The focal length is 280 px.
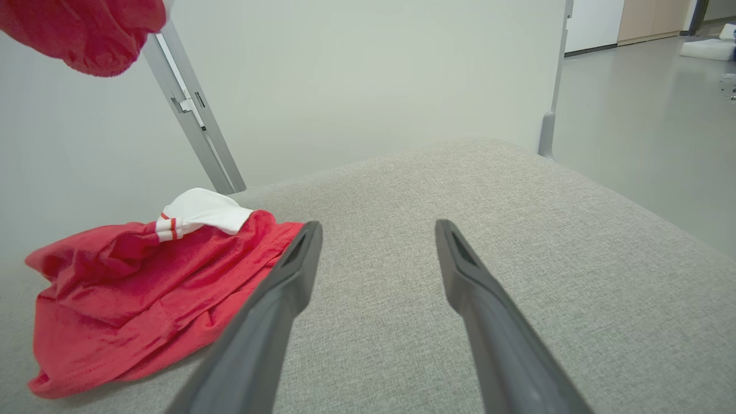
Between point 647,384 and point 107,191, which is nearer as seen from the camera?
point 647,384

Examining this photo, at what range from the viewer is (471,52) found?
735mm

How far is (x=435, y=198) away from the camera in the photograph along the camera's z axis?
1.109 ft

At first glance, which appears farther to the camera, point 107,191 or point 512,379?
point 107,191

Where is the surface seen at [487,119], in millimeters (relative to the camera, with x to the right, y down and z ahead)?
(353, -253, 835)

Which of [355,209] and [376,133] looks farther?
[376,133]

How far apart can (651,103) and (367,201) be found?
265.6cm

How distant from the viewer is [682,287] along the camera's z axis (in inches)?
7.58

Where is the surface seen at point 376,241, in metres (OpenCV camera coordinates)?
(0.009, 0.036, 0.289)

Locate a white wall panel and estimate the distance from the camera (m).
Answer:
(374,69), 0.701 m

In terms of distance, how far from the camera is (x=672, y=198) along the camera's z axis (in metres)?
1.168

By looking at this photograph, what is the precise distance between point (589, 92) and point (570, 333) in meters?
2.866

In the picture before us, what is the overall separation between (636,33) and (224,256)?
177.11 inches

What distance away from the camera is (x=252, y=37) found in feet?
2.016

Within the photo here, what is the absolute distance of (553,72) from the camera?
80.6 cm

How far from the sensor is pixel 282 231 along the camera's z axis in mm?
286

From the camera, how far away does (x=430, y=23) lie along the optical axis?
2.235ft

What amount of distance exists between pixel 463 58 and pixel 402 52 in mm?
171
